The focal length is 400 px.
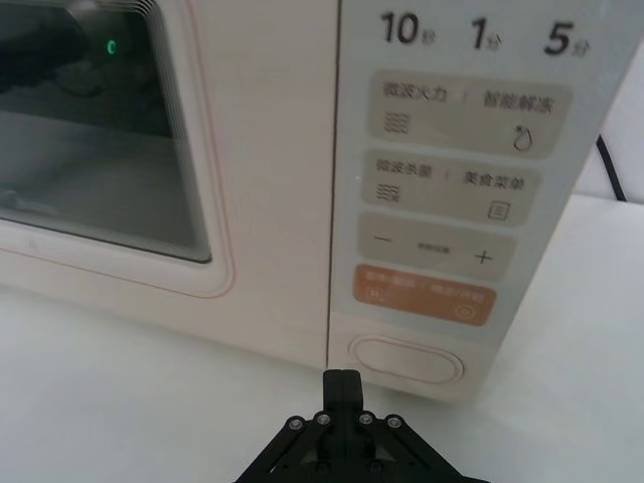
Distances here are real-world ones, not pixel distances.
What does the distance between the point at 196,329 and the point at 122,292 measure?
0.050 m

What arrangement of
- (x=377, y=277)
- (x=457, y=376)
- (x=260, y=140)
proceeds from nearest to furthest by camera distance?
(x=260, y=140), (x=377, y=277), (x=457, y=376)

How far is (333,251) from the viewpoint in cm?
16.9

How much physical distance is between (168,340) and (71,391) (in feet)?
0.195

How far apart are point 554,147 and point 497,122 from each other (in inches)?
0.76

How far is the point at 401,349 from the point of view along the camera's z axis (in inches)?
7.62

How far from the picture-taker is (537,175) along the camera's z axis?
0.413ft

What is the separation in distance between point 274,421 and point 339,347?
0.058 m

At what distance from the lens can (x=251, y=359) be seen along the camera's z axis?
0.820 ft

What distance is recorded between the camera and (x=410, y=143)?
0.429ft

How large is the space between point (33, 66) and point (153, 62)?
61 mm

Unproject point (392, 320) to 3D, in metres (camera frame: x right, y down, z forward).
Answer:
(0.033, 0.035, 0.183)

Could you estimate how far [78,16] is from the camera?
0.460 ft

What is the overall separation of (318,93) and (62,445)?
0.221 m

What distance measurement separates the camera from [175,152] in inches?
6.47

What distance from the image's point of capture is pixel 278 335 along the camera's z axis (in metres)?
0.218

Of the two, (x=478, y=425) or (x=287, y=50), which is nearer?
(x=287, y=50)

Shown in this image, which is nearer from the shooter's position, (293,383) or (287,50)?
(287,50)

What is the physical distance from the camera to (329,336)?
0.669 feet

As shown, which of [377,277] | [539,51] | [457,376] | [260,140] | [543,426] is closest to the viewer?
[539,51]

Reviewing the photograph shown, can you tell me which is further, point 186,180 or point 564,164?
point 186,180

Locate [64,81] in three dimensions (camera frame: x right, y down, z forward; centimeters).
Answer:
(-10.5, -6.6, 16.0)

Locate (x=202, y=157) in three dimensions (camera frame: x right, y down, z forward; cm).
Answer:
(-4.8, -3.5, 16.0)
